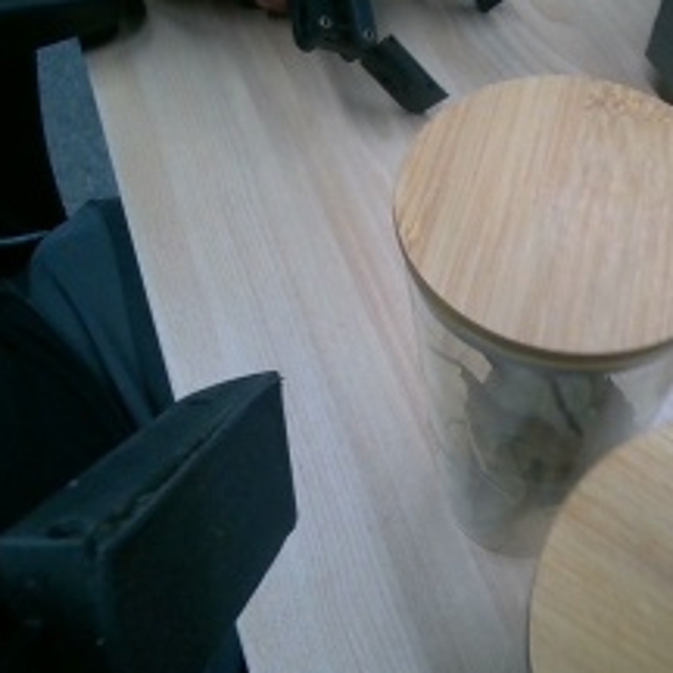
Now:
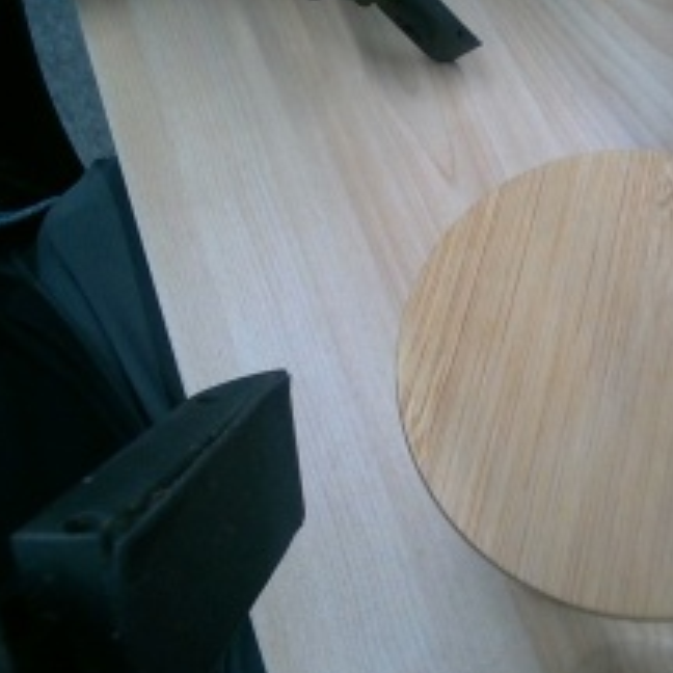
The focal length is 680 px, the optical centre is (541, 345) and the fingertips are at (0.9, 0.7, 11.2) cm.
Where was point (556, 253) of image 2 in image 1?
[510, 135]
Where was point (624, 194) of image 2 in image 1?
[560, 100]
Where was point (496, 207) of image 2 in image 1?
[467, 107]
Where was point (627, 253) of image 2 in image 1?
[563, 135]
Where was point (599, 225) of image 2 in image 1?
[542, 119]
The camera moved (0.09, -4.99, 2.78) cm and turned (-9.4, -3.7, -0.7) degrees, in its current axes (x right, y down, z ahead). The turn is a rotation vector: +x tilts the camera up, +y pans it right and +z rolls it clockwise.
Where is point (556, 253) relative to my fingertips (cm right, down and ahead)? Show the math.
Match in image 1: (510, 135)
Lens distortion: small
Without the rotation = (510, 135) rotated by (9.4, 3.7, 0.7) degrees = (557, 5)
Shift in y = 5 - 253 = -248 px
Pixels from centre = 5 - 345 = -340 px
Depth = (focal length * move down - pixels from centre * move ahead) / shift = (680 * (-4.99) - (-340) * 2.78) / (-248) = (-3393.2 - (-945.2)) / (-248) = -2448 / (-248) = 9.9 cm
Right of the camera = (x - centre x) * depth / focal length = (556 - 541) * 9.9 / 680 = 0.2 cm
Down from the camera = (y - centre y) * depth / focal length = (253 - 345) * 9.9 / 680 = -1.3 cm
From the fingertips = (right, down, depth) - fingertips = (0.2, -1.3, 9.9) - (0.9, 0.7, 11.2) = (-0.7, -2.0, -1.3) cm
Between the fingers? no
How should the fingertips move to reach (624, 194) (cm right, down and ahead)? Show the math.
Match in image 1: (560, 100)
Lens distortion: small
Without the rotation = (560, 100) rotated by (9.4, 3.7, 0.7) degrees = (611, -36)
Shift in y = -36 - 194 = -230 px
Pixels from centre = -36 - 345 = -381 px
Depth = (focal length * move down - pixels from centre * move ahead) / shift = (680 * (-4.99) - (-381) * 2.78) / (-230) = (-3393.2 - (-1059.18)) / (-230) = -2334.02 / (-230) = 10.1 cm
Right of the camera = (x - centre x) * depth / focal length = (624 - 541) * 10.1 / 680 = 1.2 cm
Down from the camera = (y - centre y) * depth / focal length = (194 - 345) * 10.1 / 680 = -2.2 cm
From the fingertips = (right, down, depth) - fingertips = (1.2, -2.2, 10.1) - (0.9, 0.7, 11.2) = (0.3, -2.9, -1.1) cm
Between the fingers? no
